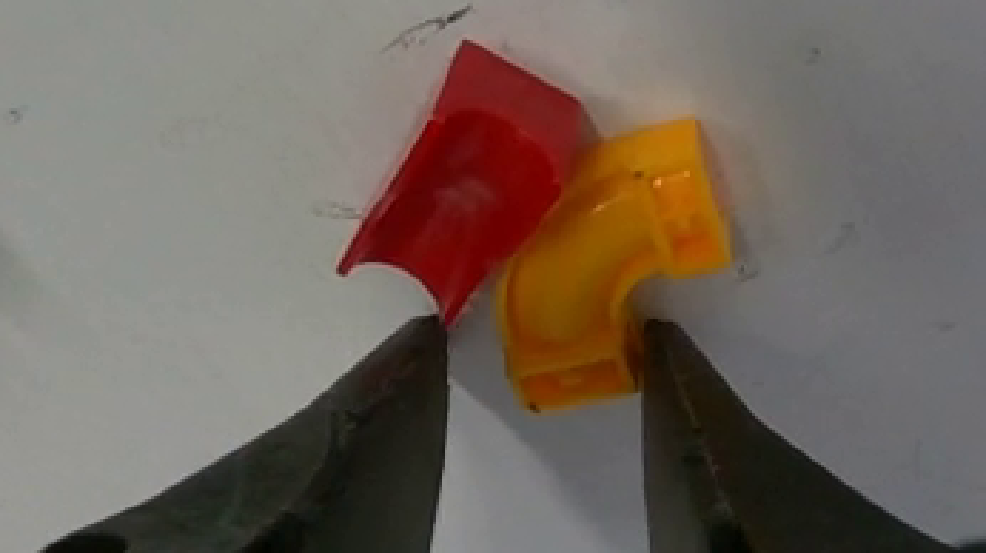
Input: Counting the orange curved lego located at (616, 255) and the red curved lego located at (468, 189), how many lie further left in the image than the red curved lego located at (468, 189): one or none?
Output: None
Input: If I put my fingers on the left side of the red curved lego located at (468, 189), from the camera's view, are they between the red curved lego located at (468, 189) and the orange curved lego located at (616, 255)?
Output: No
